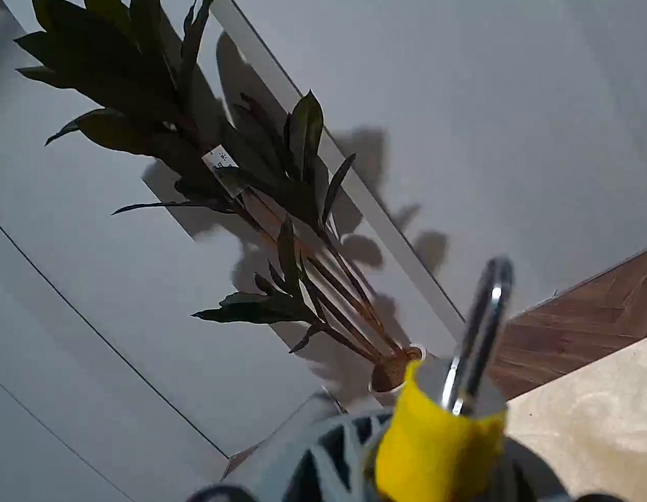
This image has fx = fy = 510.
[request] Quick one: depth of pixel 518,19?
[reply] approx. 1.30 m
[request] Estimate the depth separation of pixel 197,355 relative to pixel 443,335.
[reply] approx. 0.46 m
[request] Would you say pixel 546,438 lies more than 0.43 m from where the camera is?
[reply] no
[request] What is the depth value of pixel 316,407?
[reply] approx. 1.77 m
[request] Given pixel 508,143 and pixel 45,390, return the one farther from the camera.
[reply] pixel 45,390
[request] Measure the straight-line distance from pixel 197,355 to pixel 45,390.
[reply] approx. 0.65 m
